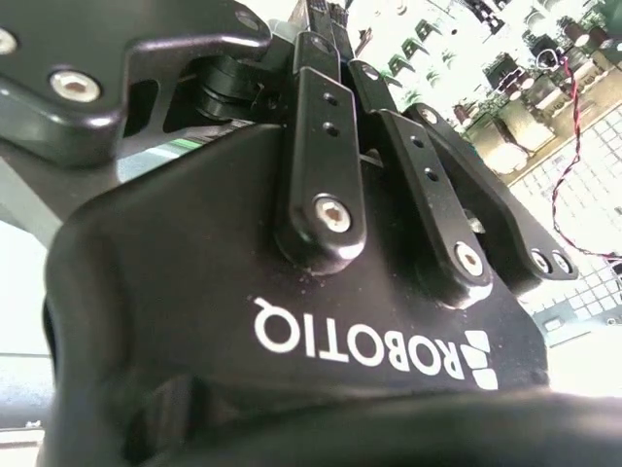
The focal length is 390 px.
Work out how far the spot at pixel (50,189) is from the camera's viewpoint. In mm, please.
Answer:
about 74 mm
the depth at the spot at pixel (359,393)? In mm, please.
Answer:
about 63 mm
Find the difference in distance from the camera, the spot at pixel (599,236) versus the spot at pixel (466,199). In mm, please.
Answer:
about 76 mm
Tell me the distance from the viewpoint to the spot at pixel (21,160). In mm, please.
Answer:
about 74 mm
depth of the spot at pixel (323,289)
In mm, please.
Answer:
about 73 mm
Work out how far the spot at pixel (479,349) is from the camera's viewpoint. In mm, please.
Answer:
about 82 mm
